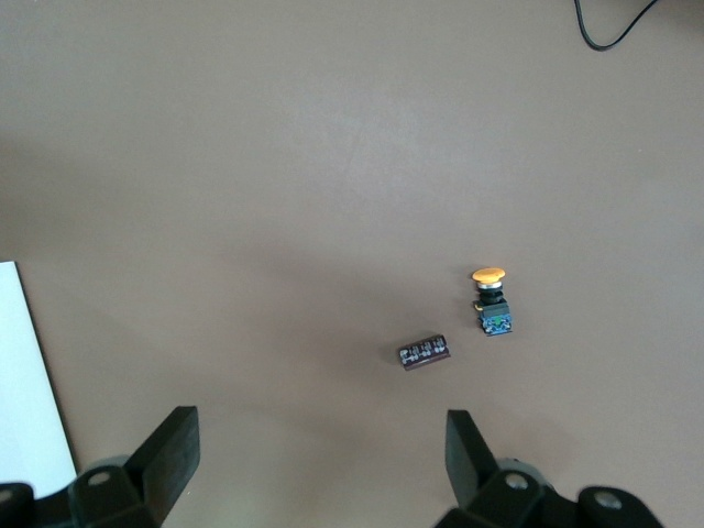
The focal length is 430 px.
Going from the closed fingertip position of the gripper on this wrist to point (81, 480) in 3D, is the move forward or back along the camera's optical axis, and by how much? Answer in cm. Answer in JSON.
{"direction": "back", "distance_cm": 4.9}

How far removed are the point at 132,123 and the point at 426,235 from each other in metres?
0.403

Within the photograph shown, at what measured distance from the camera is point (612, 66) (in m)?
0.500

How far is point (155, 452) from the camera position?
0.393 feet

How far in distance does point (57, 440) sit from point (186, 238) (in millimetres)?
341

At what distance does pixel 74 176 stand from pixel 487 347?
0.590 m

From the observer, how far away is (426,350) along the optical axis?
0.537 meters

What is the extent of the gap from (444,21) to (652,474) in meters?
0.651

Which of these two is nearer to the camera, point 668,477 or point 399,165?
point 399,165

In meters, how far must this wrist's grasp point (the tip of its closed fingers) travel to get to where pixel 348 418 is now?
0.447

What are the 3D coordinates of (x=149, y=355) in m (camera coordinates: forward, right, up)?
(0.588, -0.286, -0.125)

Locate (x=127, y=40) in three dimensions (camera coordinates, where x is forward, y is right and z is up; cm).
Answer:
(52.7, -28.5, 28.2)

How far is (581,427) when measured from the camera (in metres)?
0.568

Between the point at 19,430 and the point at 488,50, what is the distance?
747 mm

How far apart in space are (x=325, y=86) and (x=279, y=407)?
42.8cm

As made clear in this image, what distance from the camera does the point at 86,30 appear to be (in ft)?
1.733

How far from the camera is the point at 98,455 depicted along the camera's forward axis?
615 mm

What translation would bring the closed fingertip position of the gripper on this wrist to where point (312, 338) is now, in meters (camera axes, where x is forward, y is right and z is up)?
(0.407, -0.045, -0.037)

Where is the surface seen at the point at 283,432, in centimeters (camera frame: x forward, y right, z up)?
(59.4, -10.0, -23.4)

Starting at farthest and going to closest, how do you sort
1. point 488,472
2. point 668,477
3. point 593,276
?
point 668,477
point 593,276
point 488,472

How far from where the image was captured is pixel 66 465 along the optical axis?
0.594 m

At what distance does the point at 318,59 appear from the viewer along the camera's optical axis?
0.518 metres

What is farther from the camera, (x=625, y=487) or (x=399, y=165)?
(x=625, y=487)

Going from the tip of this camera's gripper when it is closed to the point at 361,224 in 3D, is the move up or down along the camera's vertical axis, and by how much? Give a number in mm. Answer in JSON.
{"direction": "up", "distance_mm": 112}

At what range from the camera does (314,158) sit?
0.536 metres

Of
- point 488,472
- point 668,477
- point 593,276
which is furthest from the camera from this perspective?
point 668,477

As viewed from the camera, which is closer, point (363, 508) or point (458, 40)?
point (458, 40)
